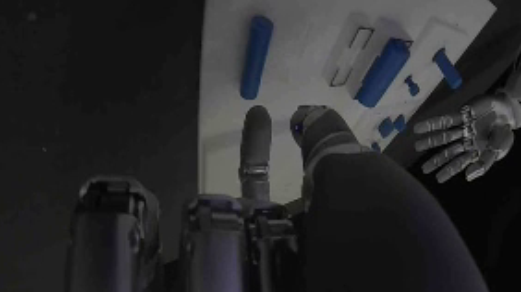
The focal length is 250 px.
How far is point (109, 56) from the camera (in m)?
0.111
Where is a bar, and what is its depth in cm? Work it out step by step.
Position in the image: (257, 52)
Edges: (246, 99), (263, 17)
Size in the image = √((263 − 246)² + (99 − 17)²) = 84 px
Physical size ≈ 4.8 cm
Distance from the camera = focal length × physical size ÷ size in the image = 250 × 4.8 ÷ 84 = 14.3 cm
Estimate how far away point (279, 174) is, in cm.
32.8
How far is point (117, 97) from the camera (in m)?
0.132
